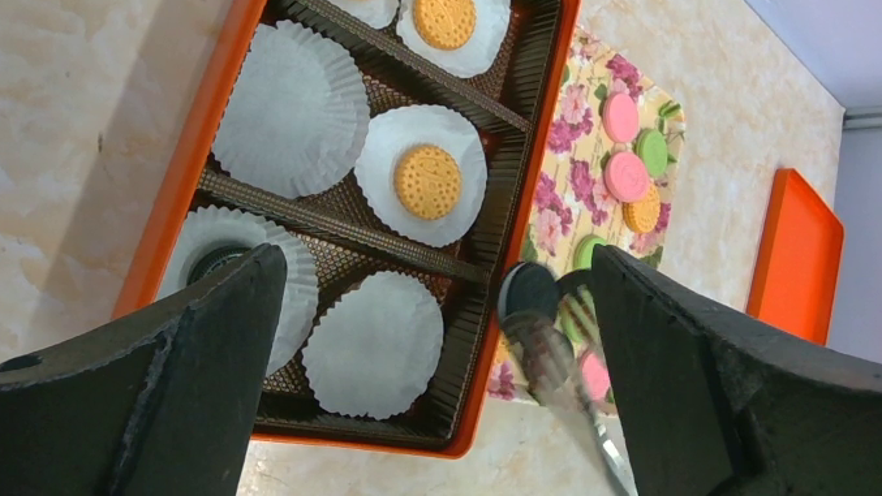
Does the flowered tray at column 577, row 210 lie more than 81 centimetres away from the gripper's fingertips in a direct line? Yes or no? Answer: No.
In image coordinates, is the pink cookie at column 619, row 111 located right or left of the orange cookie at column 443, row 0? Answer: Right.
In the displayed image, does the orange cookie at column 443, row 0 lie down or up relative to the flowered tray at column 577, row 210? Answer: Up.
Direction in the image for moving the pink cookie at column 619, row 111 to the flowered tray at column 577, row 210? Answer up or down. Answer: Down.
